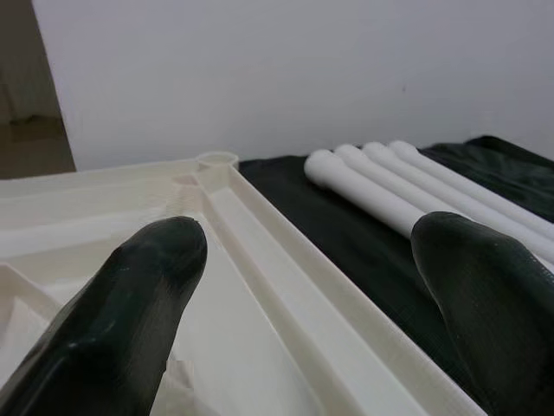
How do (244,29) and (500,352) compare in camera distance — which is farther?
(244,29)

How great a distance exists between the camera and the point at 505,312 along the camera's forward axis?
0.07m

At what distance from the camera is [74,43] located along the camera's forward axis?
0.39 m

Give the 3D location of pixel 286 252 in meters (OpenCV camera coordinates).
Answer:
(0.005, 0.039, 0.311)

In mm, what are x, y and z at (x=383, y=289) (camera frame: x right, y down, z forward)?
(83, 66, 284)

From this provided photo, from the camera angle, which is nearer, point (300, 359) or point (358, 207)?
point (300, 359)

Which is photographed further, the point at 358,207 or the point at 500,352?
the point at 358,207

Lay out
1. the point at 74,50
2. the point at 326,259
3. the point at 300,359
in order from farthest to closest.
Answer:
the point at 74,50, the point at 326,259, the point at 300,359

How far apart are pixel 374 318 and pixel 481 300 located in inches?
6.99

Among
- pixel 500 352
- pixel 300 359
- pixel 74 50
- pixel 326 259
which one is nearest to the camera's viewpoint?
pixel 500 352

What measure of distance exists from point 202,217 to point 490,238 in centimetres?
32.6

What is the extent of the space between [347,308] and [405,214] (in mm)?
157

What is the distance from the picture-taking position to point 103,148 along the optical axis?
1.467ft

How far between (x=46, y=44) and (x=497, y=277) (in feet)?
1.55

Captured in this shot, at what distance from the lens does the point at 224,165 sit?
44.6 cm

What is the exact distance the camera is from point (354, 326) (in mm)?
237

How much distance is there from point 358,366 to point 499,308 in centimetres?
16.4

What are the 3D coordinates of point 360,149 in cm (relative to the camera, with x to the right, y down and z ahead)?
(11.4, -8.5, 50.7)

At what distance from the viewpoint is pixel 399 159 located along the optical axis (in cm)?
48.2

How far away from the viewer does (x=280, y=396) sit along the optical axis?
19.7cm

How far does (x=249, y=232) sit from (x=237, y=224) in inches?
0.78

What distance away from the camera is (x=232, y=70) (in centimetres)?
46.5

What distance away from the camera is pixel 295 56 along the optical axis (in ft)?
1.61
